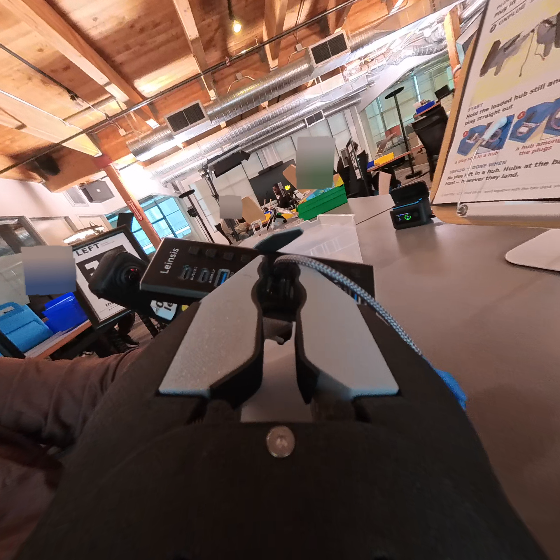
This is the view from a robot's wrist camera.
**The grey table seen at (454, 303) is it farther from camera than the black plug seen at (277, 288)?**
Yes

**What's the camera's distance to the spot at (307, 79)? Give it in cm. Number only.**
428.0

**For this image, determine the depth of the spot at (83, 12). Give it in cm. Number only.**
247.4

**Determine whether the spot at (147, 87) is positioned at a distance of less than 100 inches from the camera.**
No

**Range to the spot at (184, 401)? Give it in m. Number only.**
0.061

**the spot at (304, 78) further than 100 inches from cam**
Yes

